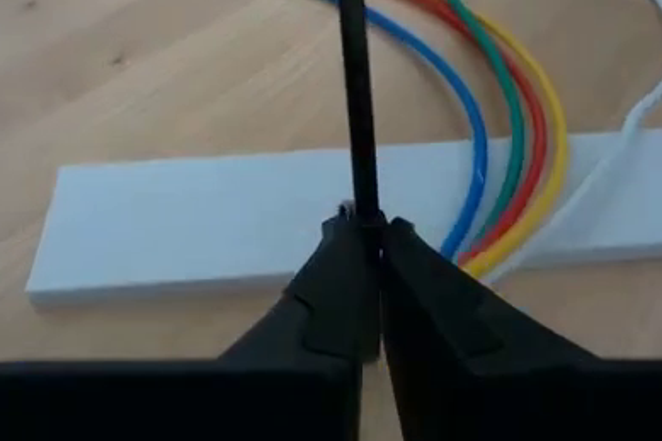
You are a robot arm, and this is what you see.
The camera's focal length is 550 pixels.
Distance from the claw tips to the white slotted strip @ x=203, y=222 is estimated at 95mm.
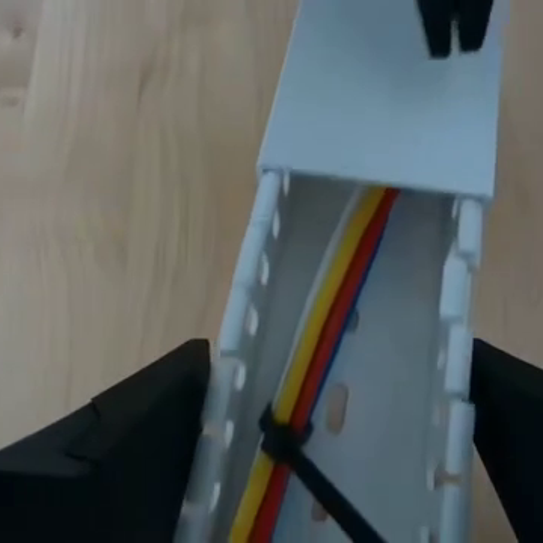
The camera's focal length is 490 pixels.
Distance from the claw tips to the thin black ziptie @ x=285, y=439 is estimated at 24mm.
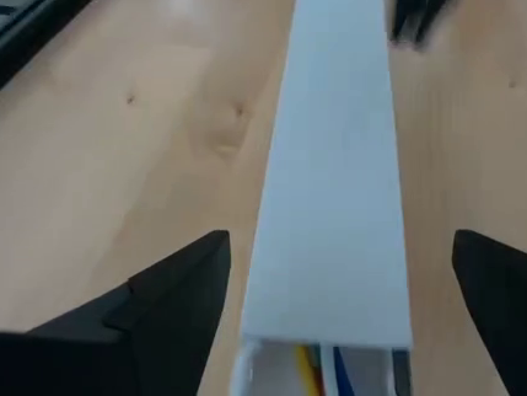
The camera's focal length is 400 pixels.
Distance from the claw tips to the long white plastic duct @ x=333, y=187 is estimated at 27mm.
